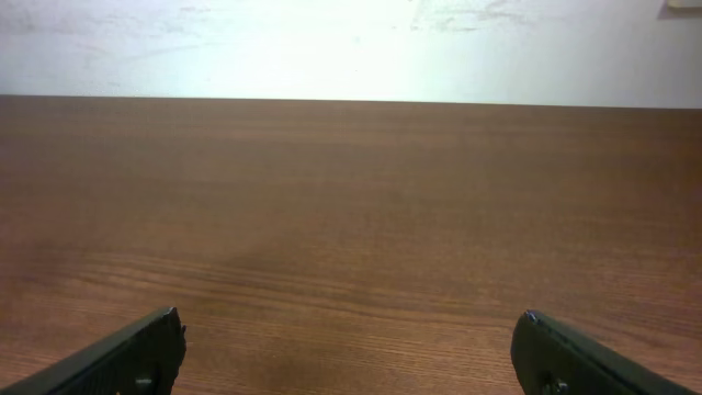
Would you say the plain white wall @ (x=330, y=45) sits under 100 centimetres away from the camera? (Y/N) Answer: Y
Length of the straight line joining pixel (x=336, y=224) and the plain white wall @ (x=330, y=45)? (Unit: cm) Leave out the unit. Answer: 33.4
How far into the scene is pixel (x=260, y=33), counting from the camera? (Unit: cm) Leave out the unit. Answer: 56.6
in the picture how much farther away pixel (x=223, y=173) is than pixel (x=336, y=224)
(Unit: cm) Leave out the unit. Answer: 8.2
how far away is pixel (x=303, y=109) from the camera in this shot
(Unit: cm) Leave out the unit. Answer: 59.3
